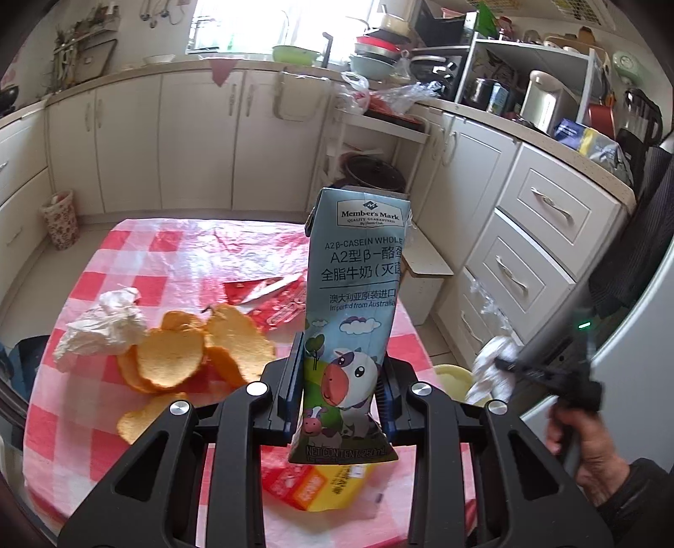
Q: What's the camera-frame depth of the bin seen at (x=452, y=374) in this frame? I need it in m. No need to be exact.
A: 0.51 metres
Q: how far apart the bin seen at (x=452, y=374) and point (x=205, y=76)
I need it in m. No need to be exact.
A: 1.31 metres
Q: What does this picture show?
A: A black gripper holds up a drink carton in a kitchen, over a table scattered with peels, wrappers and crumpled tissue, while a person's hand holds another device at the right.
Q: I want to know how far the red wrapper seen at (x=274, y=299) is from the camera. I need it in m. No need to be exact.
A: 0.32 metres
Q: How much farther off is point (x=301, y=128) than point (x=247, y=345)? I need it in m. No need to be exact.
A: 0.74 metres
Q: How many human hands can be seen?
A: There is one human hand in view.
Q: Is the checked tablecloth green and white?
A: No, it's pink and white.
